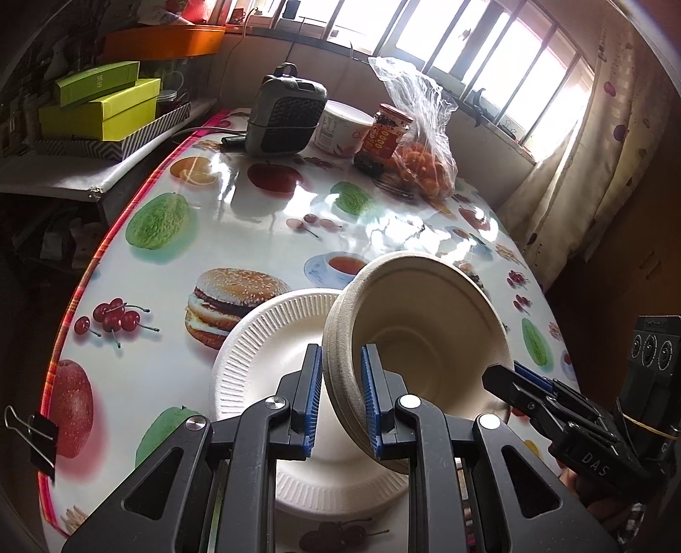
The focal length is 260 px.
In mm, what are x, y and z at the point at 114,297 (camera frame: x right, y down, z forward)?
(-193, 10, 164)

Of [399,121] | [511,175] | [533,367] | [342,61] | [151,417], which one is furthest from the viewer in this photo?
[511,175]

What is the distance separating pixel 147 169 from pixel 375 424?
20.71 inches

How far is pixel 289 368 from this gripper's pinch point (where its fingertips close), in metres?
0.07

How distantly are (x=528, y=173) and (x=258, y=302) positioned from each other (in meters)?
0.98

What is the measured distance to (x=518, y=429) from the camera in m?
0.23

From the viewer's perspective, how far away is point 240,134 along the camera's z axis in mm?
381

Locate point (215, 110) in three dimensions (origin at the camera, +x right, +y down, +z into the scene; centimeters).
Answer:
(-33.7, -47.7, 53.8)

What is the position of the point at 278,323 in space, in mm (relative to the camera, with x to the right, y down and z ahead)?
(-44, 28, 188)

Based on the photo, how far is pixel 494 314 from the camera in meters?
0.16

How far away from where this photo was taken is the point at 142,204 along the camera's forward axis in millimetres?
231

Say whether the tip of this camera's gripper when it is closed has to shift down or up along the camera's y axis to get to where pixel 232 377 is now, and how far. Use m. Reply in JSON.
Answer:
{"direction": "down", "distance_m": 0.025}

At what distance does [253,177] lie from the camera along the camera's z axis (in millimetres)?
326

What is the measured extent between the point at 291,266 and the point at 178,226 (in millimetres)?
130

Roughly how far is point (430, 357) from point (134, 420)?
22.3cm

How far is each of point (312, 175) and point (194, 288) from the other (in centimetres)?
26.6

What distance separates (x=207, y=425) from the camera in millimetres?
65

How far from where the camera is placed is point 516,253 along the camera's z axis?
50.3cm

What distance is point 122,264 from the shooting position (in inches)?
7.19

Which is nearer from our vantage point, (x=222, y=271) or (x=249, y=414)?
(x=249, y=414)

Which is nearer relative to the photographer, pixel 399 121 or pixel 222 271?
pixel 222 271

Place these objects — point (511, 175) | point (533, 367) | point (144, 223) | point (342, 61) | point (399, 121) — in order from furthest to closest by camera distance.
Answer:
point (511, 175), point (342, 61), point (399, 121), point (533, 367), point (144, 223)

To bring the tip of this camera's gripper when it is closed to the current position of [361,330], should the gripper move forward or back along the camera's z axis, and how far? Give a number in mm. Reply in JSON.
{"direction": "forward", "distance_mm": 33}

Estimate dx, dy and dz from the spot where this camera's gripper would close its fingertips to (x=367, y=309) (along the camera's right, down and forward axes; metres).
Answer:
(0.018, -0.020, 0.031)

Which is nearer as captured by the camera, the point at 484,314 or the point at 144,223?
the point at 484,314

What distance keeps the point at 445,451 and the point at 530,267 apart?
30.57 inches

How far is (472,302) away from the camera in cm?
16.9
